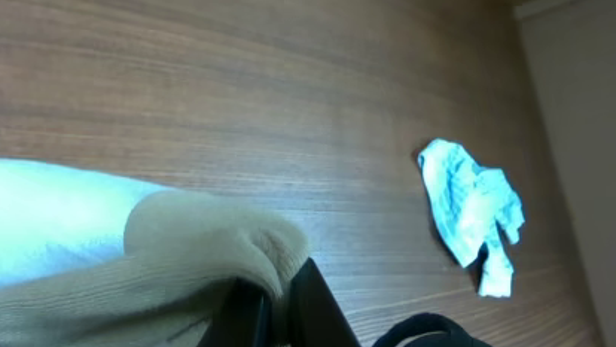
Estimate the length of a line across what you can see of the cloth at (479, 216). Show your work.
Actual size ≈ 20.2 cm
Edge pixels: (431, 141), (513, 268)
Size in pixels = √((513 − 431)² + (268 − 141)²) = 151 px
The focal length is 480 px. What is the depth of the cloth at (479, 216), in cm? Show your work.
Depth = focal length × actual size ÷ size in pixels = 480 × 20.2 ÷ 151 = 64.2 cm
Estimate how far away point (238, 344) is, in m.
0.061
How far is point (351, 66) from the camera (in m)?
0.589
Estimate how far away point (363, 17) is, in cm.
63.7
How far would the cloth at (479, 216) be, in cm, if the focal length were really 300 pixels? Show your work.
Depth = focal length × actual size ÷ size in pixels = 300 × 20.2 ÷ 151 = 40.1 cm
